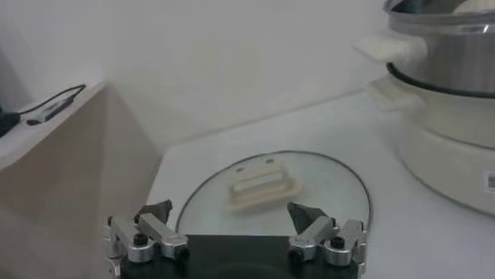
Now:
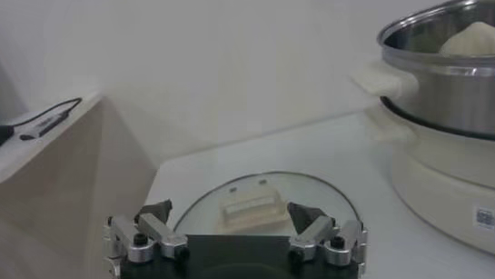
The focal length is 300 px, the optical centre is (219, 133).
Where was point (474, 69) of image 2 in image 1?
[486, 26]
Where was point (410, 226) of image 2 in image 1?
[419, 197]
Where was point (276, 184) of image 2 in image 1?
[283, 162]
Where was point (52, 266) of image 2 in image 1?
[62, 255]
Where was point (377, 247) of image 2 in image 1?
[387, 218]
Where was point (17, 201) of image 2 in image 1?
[26, 191]
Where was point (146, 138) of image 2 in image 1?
[151, 124]
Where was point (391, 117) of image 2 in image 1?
[399, 85]
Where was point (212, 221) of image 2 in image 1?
[220, 200]
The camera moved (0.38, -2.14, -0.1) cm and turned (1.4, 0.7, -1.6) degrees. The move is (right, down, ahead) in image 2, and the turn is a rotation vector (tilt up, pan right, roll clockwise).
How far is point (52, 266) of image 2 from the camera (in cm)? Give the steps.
Match in image 1: (62, 255)
Lens distortion: small
With the camera's turn undone = (62, 255) rotated by (-1.4, -0.7, 1.6) degrees = (52, 260)
Disparity in y = 260 - 266 = -6 px, too small to triangulate
Depth by eye ≈ 93.5 cm
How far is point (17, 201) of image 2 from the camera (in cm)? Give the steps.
Match in image 1: (26, 191)
Lens distortion: small
With the camera's turn undone = (26, 191) rotated by (-1.4, -0.7, 1.6) degrees = (18, 194)
Disparity in y = 194 - 201 = -7 px, too small to triangulate
Depth by eye ≈ 82.5 cm
